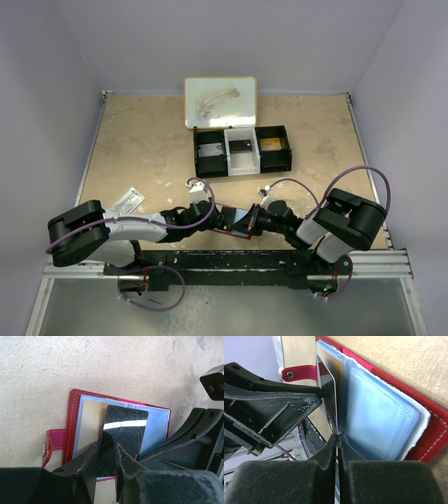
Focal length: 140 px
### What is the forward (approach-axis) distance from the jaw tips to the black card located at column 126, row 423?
2.5 centimeters

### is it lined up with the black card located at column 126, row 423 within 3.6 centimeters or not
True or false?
true

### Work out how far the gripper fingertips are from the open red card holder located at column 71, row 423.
4.2 centimeters

